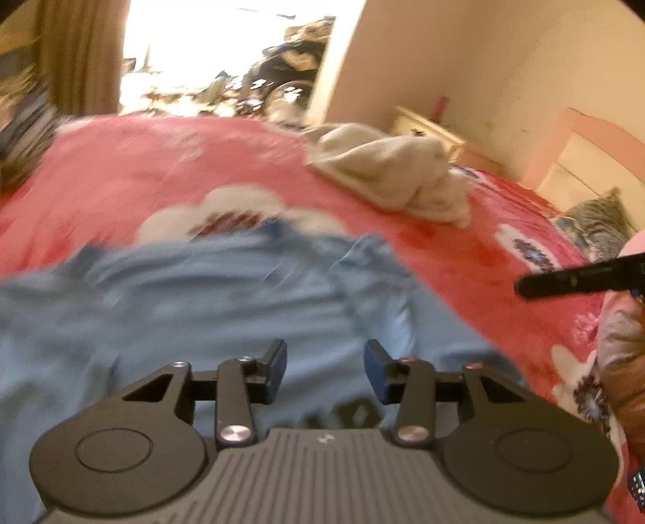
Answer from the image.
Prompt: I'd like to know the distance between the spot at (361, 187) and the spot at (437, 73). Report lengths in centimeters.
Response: Roughly 155.9 centimeters in a straight line.

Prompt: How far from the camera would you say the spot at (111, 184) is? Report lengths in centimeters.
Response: 30.2 centimeters.

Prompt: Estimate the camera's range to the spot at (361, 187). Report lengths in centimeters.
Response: Around 46.6 centimeters.

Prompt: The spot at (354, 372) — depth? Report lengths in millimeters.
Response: It's 208 millimeters away.

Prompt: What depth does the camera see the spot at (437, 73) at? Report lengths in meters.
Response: It's about 1.413 meters away.

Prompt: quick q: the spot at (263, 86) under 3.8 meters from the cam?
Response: yes

